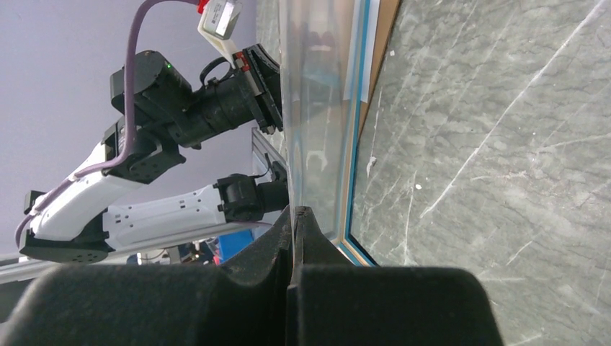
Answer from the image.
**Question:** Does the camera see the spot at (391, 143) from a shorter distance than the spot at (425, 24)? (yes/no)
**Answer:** No.

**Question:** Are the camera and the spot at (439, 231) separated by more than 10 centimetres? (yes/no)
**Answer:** Yes.

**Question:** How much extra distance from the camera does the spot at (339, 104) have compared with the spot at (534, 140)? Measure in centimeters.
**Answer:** 19.8

